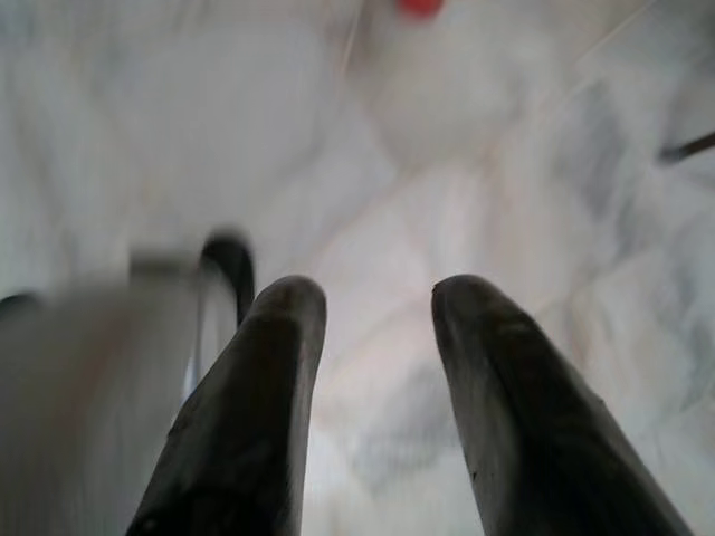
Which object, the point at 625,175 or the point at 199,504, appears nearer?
the point at 199,504

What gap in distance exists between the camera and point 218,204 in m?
0.605

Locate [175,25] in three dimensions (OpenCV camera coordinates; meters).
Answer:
(-0.232, -0.308, 0.577)

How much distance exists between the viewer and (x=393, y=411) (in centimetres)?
66.6

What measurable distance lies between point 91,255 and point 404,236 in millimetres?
424

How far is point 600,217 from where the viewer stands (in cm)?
69.4

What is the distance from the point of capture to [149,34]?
574 mm

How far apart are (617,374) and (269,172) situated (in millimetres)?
643

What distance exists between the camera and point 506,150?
2.147ft

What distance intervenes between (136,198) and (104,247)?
78mm

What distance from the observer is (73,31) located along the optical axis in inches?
22.15

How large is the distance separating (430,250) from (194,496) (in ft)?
1.984

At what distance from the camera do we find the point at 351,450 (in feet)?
2.172

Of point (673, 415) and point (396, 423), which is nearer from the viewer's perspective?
point (396, 423)

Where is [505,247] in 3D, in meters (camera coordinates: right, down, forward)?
(0.224, -0.024, 0.670)

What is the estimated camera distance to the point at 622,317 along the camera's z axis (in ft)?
2.372

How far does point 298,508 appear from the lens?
83 mm

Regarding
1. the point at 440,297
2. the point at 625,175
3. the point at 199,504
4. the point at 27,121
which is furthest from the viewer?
the point at 625,175

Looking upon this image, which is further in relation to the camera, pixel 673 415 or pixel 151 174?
pixel 673 415

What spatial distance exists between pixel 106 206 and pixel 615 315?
2.534 ft

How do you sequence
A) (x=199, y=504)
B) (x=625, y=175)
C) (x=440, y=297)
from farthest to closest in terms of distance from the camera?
(x=625, y=175), (x=440, y=297), (x=199, y=504)

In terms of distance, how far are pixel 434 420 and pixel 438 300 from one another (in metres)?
0.627

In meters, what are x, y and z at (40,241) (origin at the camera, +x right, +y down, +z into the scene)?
(-0.409, -0.028, 0.581)
